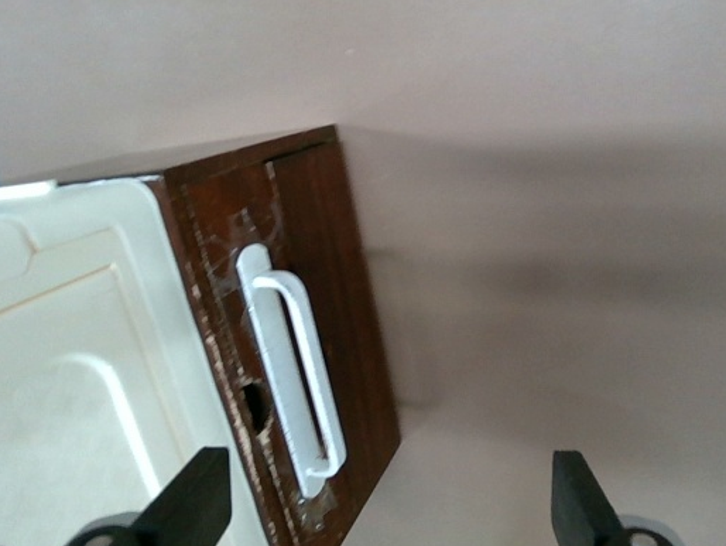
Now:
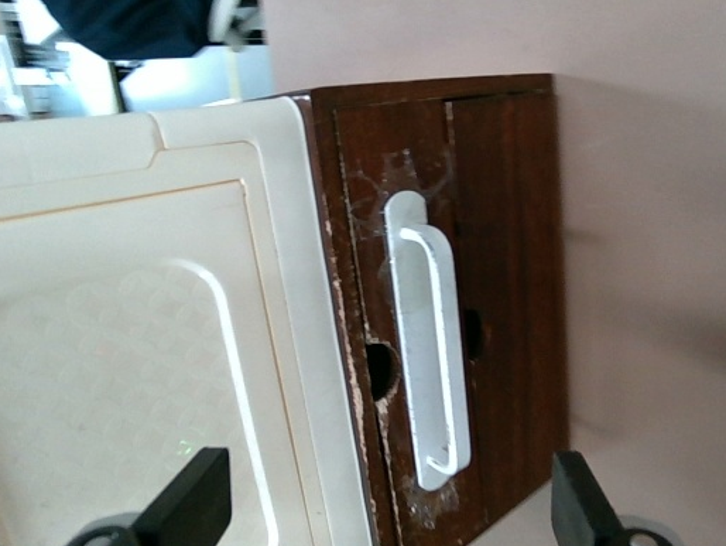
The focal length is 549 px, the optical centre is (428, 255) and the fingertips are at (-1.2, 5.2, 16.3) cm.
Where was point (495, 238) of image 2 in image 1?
[320, 270]
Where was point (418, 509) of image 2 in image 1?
[307, 517]
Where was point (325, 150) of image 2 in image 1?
[183, 223]
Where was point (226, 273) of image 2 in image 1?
[112, 356]
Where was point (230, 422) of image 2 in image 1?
[139, 496]
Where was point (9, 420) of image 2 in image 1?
out of view
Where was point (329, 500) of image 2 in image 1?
[234, 537]
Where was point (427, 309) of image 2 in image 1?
[286, 342]
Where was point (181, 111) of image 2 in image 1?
[38, 210]
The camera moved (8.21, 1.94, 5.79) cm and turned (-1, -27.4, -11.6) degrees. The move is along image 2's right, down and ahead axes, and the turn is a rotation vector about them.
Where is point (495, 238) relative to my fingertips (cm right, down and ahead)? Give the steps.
In image 1: (320, 270)
Lens distortion: small
Without the rotation = (320, 270) rotated by (1, 27.4, 11.6) degrees = (587, 265)
Parallax in x = 587 - 495 = 92 px
Pixels from centre = 587 - 428 = 159 px
Depth = (focal length * move right - pixels from centre * move ahead) / parallax = (549 * 8.21 - 159 * 5.79) / 92 = (4507.29 - 920.61) / 92 = 3586.68 / 92 = 39.0 cm
Right of the camera = (x - centre x) * depth / focal length = (495 - 428) * 39.0 / 549 = 4.8 cm
Down from the camera = (y - centre y) * depth / focal length = (238 - 255) * 39.0 / 549 = -1.2 cm
From the fingertips = (right, down, depth) - fingertips = (4.8, -1.2, 39.0) - (-1.2, 5.2, 16.3) = (6.0, -6.4, 22.7) cm
Between the fingers? no
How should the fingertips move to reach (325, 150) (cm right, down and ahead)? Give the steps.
In image 1: (183, 223)
Lens distortion: small
Without the rotation = (183, 223) rotated by (1, 27.4, 11.6) degrees = (470, 197)
Parallax in x = 470 - 325 = 145 px
Pixels from centre = 470 - 428 = 42 px
Depth = (focal length * move right - pixels from centre * move ahead) / parallax = (549 * 8.21 - 42 * 5.79) / 145 = (4507.29 - 243.18) / 145 = 4264.11 / 145 = 29.4 cm
Right of the camera = (x - centre x) * depth / focal length = (325 - 428) * 29.4 / 549 = -5.5 cm
Down from the camera = (y - centre y) * depth / focal length = (150 - 255) * 29.4 / 549 = -5.6 cm
From the fingertips = (right, down, depth) - fingertips = (-5.5, -5.6, 29.4) - (-1.2, 5.2, 16.3) = (-4.3, -10.8, 13.1) cm
Between the fingers? no
